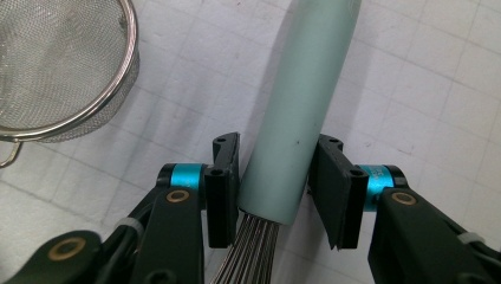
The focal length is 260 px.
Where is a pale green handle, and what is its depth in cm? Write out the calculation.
Location: (323, 26)
Opposite edges: (271, 96), (325, 113)
Span in the image = √((325 − 271)² + (113 − 96)²) = 57 px
Physical span ≈ 1.9 cm
Depth = focal length × physical span / span in the image = 260 × 1.9 / 57 = 8.7 cm
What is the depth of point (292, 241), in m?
0.109
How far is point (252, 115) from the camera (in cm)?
11.3
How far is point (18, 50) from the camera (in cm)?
11.3
